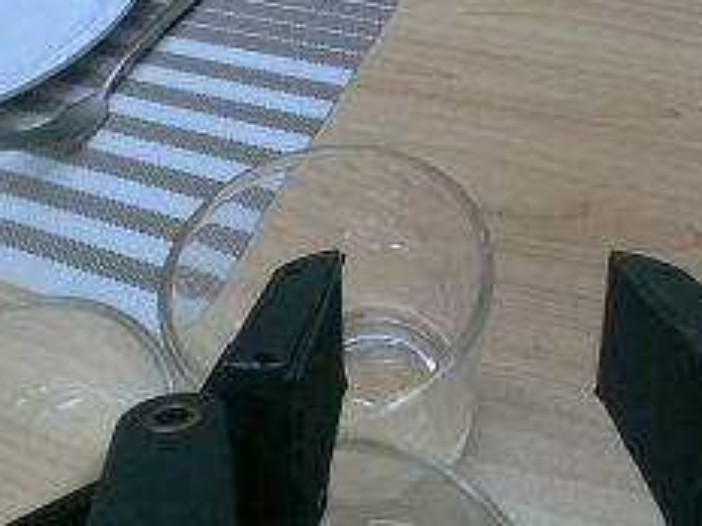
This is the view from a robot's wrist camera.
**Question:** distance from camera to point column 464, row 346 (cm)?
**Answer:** 13.4 cm

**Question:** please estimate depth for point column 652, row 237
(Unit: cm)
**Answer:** 23.2 cm

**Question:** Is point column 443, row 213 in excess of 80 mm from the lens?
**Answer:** yep

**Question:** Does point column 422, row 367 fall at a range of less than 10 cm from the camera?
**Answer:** nope

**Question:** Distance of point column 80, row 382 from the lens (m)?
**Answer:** 0.161 m

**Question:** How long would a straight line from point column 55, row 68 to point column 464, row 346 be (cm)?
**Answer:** 26.0 cm

